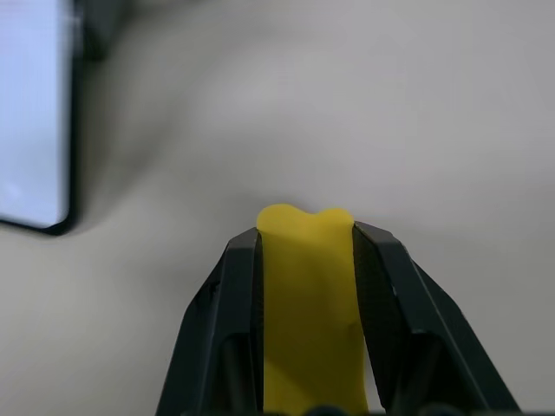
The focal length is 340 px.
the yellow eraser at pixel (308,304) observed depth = 92 millimetres.
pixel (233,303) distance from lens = 64 millimetres.
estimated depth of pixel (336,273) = 94 millimetres.
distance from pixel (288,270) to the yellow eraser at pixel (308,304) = 10 millimetres.
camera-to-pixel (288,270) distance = 94 millimetres.
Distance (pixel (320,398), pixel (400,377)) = 25 millimetres.
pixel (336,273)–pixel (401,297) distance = 30 millimetres.
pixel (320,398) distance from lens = 82 millimetres.
